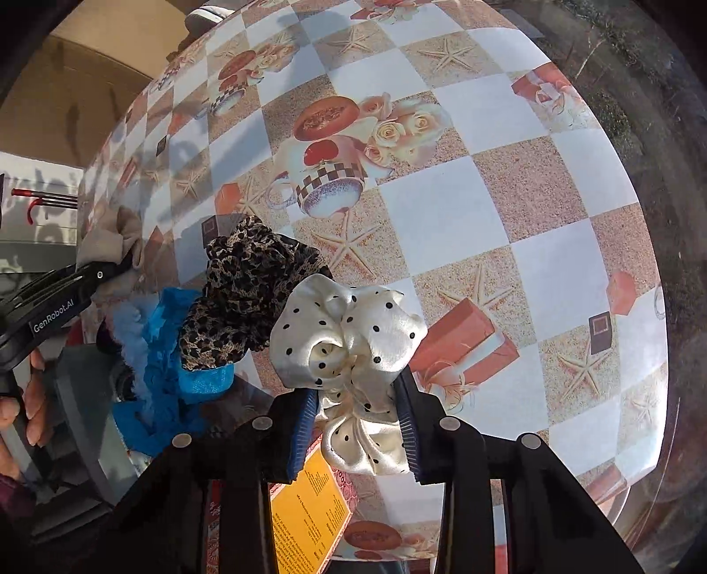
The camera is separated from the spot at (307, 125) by 17.7cm.
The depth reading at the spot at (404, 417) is 8.6cm.
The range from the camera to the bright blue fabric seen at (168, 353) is 16.8cm.
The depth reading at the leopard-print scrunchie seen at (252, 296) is 15.3cm.
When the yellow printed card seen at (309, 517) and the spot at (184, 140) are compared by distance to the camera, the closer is the yellow printed card seen at (309, 517).
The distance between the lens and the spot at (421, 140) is 15.5cm.
